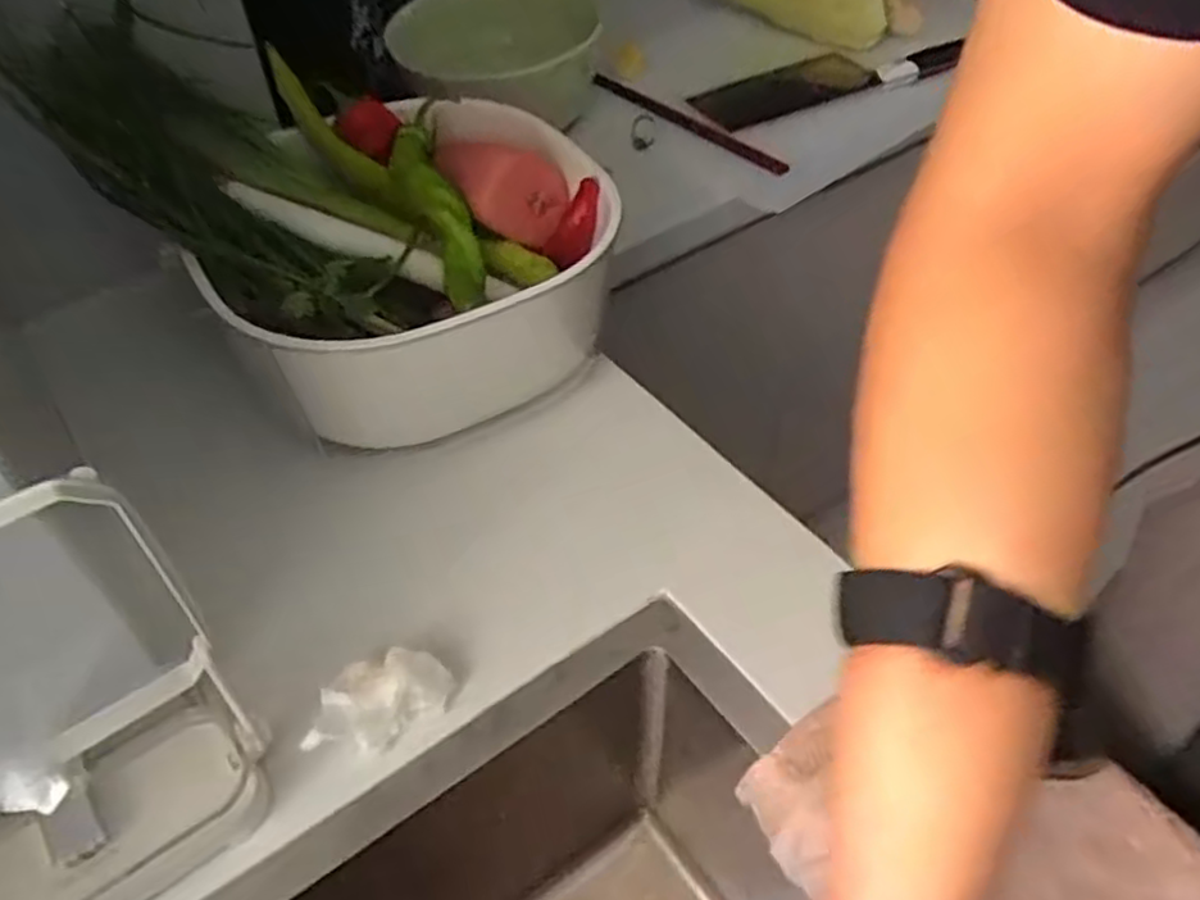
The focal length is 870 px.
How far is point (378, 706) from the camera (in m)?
0.40
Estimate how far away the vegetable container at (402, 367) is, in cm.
53.8
